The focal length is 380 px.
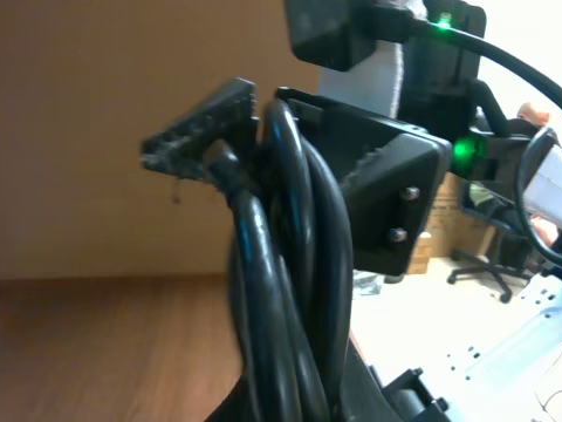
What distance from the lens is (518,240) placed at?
2.475m

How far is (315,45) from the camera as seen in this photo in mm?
194

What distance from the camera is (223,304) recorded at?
831mm

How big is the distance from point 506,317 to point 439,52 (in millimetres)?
319

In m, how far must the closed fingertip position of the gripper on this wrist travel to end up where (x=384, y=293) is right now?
2.370

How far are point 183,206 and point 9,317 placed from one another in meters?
0.382

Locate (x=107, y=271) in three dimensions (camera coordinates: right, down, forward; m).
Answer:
(-0.399, 0.139, 0.915)

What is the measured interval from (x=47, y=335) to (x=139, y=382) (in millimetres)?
224

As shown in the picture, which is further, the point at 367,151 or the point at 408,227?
the point at 367,151

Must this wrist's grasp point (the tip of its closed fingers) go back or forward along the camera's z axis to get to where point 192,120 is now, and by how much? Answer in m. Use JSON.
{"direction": "forward", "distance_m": 0.111}

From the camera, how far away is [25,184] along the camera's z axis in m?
0.823

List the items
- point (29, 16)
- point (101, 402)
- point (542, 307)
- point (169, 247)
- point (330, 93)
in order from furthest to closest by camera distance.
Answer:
1. point (169, 247)
2. point (29, 16)
3. point (101, 402)
4. point (542, 307)
5. point (330, 93)

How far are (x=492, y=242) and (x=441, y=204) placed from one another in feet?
1.794

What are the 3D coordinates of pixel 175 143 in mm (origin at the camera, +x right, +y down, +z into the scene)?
(-54, -35, 201)

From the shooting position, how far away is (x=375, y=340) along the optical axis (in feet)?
6.329

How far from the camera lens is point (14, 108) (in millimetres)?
768

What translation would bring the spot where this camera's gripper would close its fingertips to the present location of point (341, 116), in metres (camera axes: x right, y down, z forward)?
(0.024, -0.083, 0.103)

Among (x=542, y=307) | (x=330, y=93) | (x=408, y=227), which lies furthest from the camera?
(x=542, y=307)

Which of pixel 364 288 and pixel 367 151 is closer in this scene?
pixel 367 151

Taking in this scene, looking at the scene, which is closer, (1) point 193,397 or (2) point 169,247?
(1) point 193,397

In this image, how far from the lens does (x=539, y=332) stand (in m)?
0.379

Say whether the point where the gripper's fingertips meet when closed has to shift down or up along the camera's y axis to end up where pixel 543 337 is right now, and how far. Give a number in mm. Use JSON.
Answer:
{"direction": "down", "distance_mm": 100}

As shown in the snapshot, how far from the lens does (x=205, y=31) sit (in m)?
0.740

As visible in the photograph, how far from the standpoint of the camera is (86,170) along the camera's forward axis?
2.701ft

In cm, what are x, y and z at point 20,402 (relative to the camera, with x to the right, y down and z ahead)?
(-38.3, 28.3, 59.4)

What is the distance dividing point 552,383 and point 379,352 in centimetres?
76.7

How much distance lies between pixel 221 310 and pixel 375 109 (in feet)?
2.243
